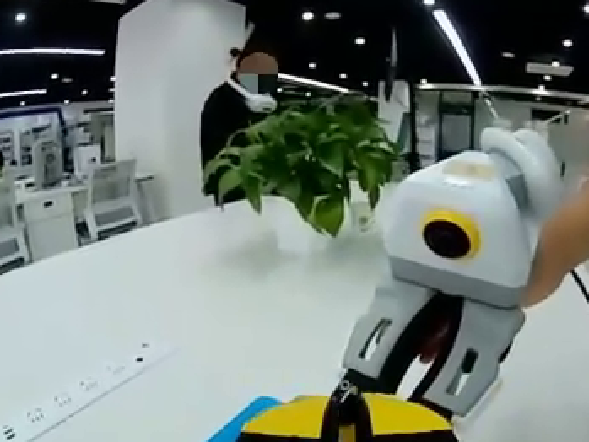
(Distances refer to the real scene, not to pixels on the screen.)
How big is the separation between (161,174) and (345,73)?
11.312 feet

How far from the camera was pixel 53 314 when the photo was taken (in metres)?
0.490

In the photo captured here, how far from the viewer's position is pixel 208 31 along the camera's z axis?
3.134 meters

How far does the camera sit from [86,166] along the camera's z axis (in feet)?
9.212

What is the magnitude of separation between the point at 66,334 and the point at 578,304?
80.5cm

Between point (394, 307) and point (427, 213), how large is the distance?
0.197 ft

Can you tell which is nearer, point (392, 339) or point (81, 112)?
point (392, 339)

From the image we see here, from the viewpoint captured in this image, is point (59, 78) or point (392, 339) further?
point (59, 78)

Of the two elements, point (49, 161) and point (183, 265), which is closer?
point (183, 265)

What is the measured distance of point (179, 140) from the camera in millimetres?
3024

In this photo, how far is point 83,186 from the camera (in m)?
2.351

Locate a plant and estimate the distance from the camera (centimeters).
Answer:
[304, 166], 65.1 centimeters

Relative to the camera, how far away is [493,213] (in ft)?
0.424

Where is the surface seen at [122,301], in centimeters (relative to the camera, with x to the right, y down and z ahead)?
(-29.9, 13.2, 55.1)

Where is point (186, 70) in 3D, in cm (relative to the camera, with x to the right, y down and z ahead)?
(-103.2, -139.1, 299.9)

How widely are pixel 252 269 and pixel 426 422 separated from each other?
2.035 feet

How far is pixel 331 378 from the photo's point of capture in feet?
1.160

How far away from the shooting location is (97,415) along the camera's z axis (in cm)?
28.5
